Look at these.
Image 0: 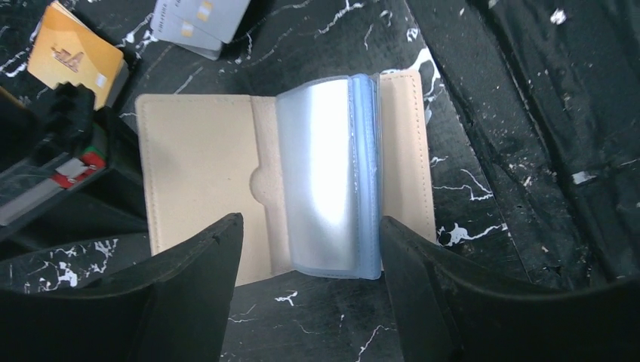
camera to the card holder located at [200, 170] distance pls 0.170m
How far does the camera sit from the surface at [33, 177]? 0.126m
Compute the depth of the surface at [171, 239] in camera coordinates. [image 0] 0.160m
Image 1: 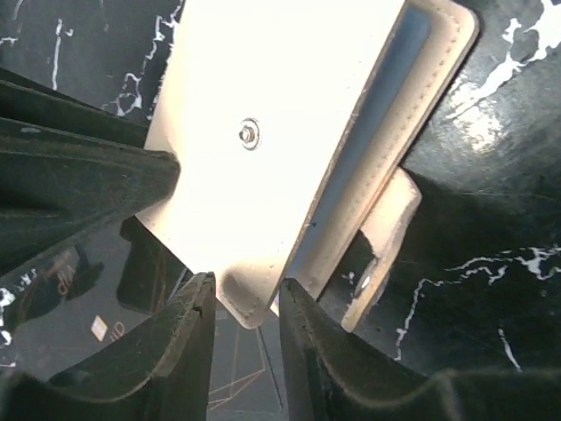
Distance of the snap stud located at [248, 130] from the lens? 0.136m
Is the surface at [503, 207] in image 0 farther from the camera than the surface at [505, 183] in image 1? Yes
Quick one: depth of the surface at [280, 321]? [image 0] 0.208m
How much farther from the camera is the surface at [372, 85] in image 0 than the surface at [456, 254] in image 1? 0.032m
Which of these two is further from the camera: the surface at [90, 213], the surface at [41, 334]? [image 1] The surface at [41, 334]
